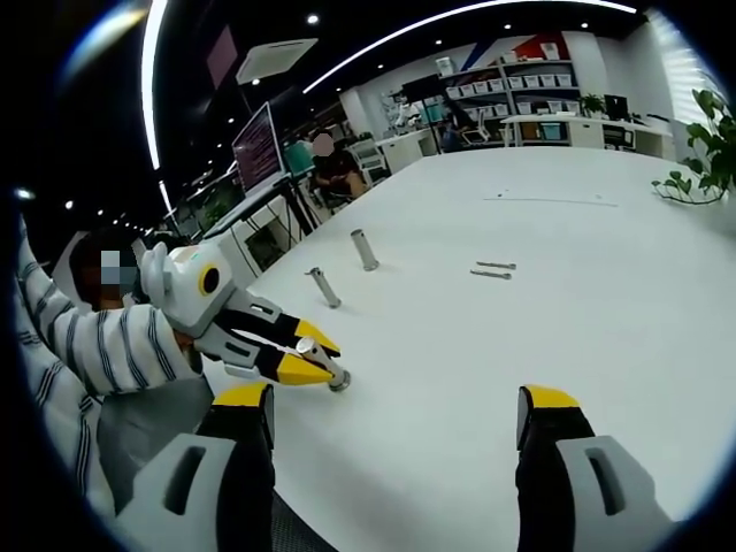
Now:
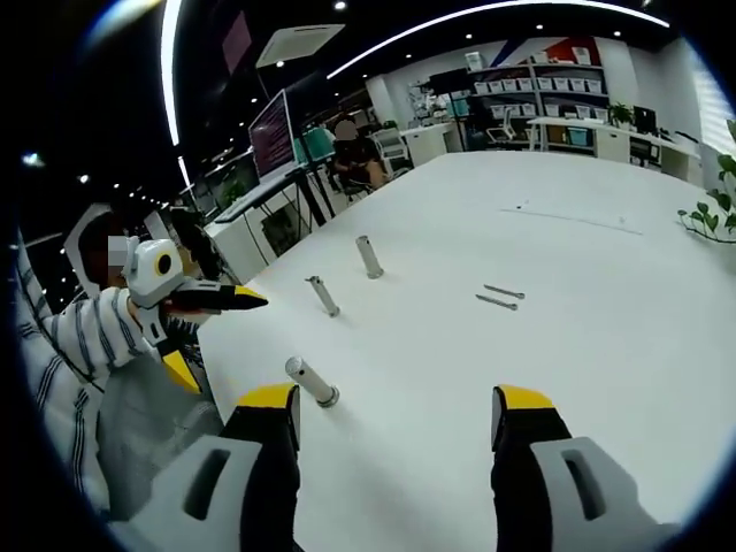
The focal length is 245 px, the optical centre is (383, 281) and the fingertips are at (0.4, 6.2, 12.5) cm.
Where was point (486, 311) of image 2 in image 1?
[480, 285]
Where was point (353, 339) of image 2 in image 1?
[358, 324]
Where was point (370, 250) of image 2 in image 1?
[365, 242]
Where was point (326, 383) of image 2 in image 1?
[337, 366]
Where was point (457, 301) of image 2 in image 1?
[452, 279]
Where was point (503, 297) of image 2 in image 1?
[496, 270]
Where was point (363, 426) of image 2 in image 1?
[377, 408]
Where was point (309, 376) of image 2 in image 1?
[321, 356]
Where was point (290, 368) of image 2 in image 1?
[302, 347]
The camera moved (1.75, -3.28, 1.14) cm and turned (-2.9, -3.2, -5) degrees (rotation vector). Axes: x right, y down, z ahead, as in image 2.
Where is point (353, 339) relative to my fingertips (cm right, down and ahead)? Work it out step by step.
In image 1: (358, 324)
Lens distortion: small
Corrected for the turn = (358, 324) rotated by (2.9, 3.2, 5) degrees = (369, 309)
Shift in y = 309 - 339 = -30 px
Pixels from centre = 309 - 281 = 28 px
Depth = (focal length * move down - pixels from centre * move ahead) / shift = (245 * (-3.28) - 28 * 1.14) / (-30) = (-803.6 - 31.92) / (-30) = -835.52 / (-30) = 27.9 cm
Right of the camera: about -3.5 cm
Down from the camera: about 6.8 cm
From the fingertips = (right, down, depth) - fingertips = (-3.5, 6.8, 27.9) - (0.4, 6.2, 12.5) = (-3.9, 0.6, 15.4) cm
Between the fingers? no
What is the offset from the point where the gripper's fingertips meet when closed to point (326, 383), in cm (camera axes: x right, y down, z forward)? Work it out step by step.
In image 1: (337, 366)
Lens distortion: too large to triangulate
Estimated depth: about 22.3 cm
Right of the camera: about -5.7 cm
Down from the camera: about 10.1 cm
From the fingertips = (right, down, depth) - fingertips = (-5.7, 10.1, 22.3) - (0.4, 6.2, 12.5) = (-6.1, 3.9, 9.8) cm
Between the fingers? no
